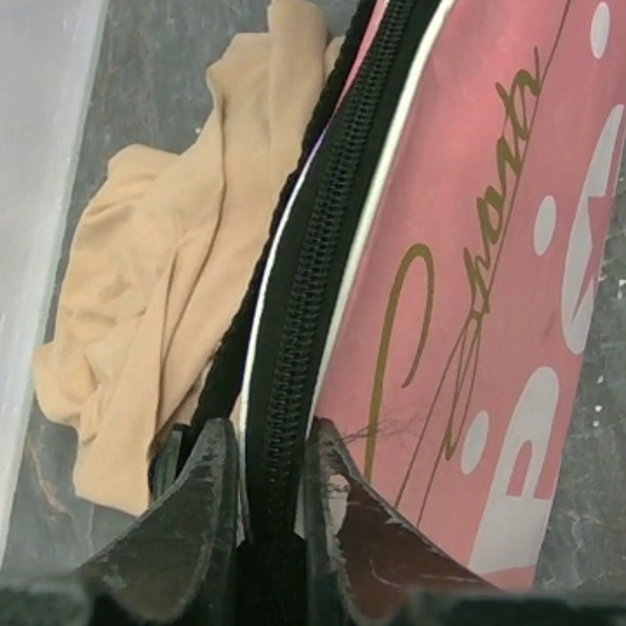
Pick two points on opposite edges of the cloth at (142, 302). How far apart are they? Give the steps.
True size ≈ 31.0 cm
Endpoints: (75, 468), (253, 33)
Size in the image = √((253 - 75)² + (468 - 33)²) = 470 px
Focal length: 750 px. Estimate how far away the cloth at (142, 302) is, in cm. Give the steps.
Distance from the camera = focal length · true size / size in the image = 750 · 31.0 / 470 = 49.5 cm
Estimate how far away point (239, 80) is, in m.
0.489
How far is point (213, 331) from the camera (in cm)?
43.6
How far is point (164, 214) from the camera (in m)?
0.466
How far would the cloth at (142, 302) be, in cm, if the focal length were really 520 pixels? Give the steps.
Distance from the camera = focal length · true size / size in the image = 520 · 31.0 / 470 = 34.3 cm
